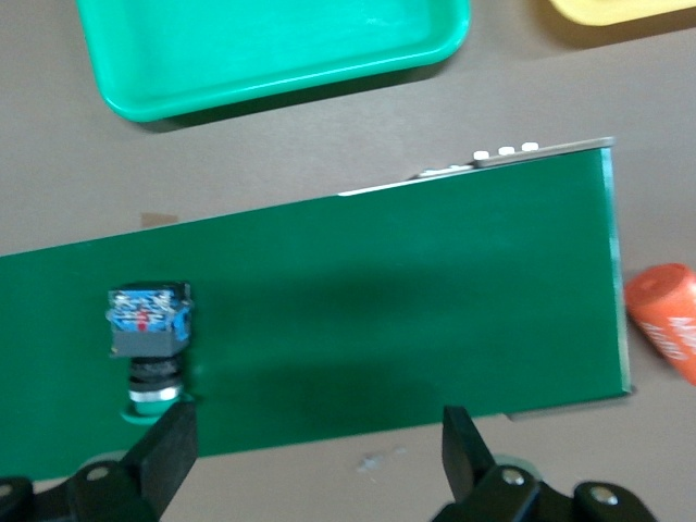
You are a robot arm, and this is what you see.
left or right to line up w/ the green tray near 175,57?
Answer: Left
how much up/down does the arm need to go, in the gripper's own frame, to face the green tray near 175,57 straight on
No need to be exact.
Answer: 192 millimeters up
Along the approach vector, what's the offset from the TCP to the green tray near 175,57? No need to be exact.
Answer: 163 millimeters
